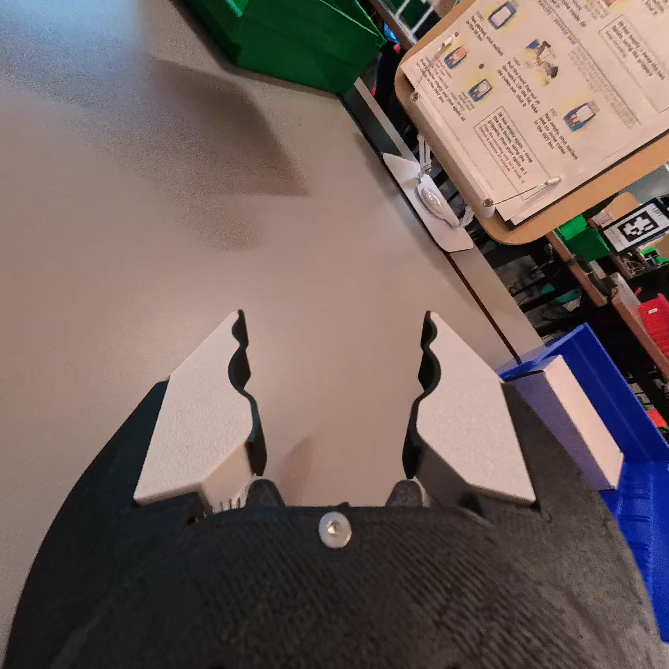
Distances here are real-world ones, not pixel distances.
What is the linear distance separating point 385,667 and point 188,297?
210mm

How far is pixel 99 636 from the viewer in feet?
0.127

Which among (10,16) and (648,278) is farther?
(648,278)

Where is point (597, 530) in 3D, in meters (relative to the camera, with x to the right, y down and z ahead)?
(0.050, 0.037, 0.053)

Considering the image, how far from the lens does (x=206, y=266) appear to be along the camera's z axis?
21.9 cm

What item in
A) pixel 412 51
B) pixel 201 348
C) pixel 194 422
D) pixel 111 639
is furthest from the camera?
pixel 412 51

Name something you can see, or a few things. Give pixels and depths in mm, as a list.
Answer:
- blue bin (622, 398): 399 mm

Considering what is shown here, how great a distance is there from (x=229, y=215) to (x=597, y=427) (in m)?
0.531

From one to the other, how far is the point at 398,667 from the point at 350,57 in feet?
2.167

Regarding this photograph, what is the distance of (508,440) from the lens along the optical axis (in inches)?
2.74

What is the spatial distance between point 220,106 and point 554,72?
424 mm

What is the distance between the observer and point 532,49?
37.0cm

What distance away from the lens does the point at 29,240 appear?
16.1cm

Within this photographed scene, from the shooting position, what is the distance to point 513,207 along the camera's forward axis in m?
0.389

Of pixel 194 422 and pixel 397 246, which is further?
pixel 397 246

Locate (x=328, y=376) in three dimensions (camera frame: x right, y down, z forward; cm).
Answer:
(-0.5, 3.6, 24.1)

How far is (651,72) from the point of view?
0.336m

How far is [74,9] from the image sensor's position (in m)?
0.255
